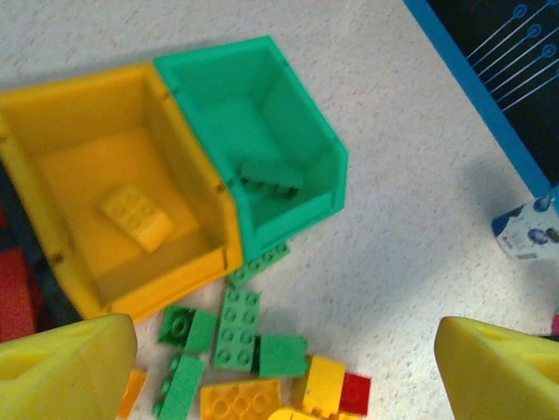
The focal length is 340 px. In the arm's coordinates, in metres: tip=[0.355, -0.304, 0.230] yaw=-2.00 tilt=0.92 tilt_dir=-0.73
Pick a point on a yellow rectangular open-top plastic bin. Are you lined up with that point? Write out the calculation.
Yellow rectangular open-top plastic bin: at (87, 109)
Where the gripper would land if lowered straight down: (193, 344)
Gap right in the image: about -0.105 m
Gap up in the image: about 0.173 m
Image right, in the arm's axes = (cos(yaw), sin(yaw)) = (cos(-2.00), sin(-2.00)) = (-0.416, -0.909)
Image up, in the arm's axes = (-sin(yaw), cos(yaw)) = (0.909, -0.416)
Move = gap right * image right + gap up * image up = -0.105 * (-0.416, -0.909) + 0.173 * (0.909, -0.416) = (0.201, 0.023) m
New position = tip + move = (0.355, -0.304) + (0.201, 0.023) = (0.556, -0.281) m
Length of the move = sqrt(0.201^2 + 0.023^2) = 0.202 m
Lined up (within 0.02 m)? 0.202 >= 0.02, so no
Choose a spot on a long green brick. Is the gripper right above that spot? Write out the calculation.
Long green brick: at (259, 262)
Where the gripper would land if lowered straight down: (193, 344)
Gap right in the image: about 0.053 m
Gap up in the image: about 0.069 m
Image right, in the arm's axes = (cos(yaw), sin(yaw)) = (cos(-2.00), sin(-2.00)) = (-0.416, -0.909)
Image up, in the arm's axes = (-sin(yaw), cos(yaw)) = (0.909, -0.416)
Move = gap right * image right + gap up * image up = 0.053 * (-0.416, -0.909) + 0.069 * (0.909, -0.416) = (0.041, -0.077) m
New position = tip + move = (0.355, -0.304) + (0.041, -0.077) = (0.396, -0.381) m
Length of the move = sqrt(0.041^2 + (-0.077)^2) = 0.087 m
Lined up (within 0.02 m)? 0.087 >= 0.02, so no
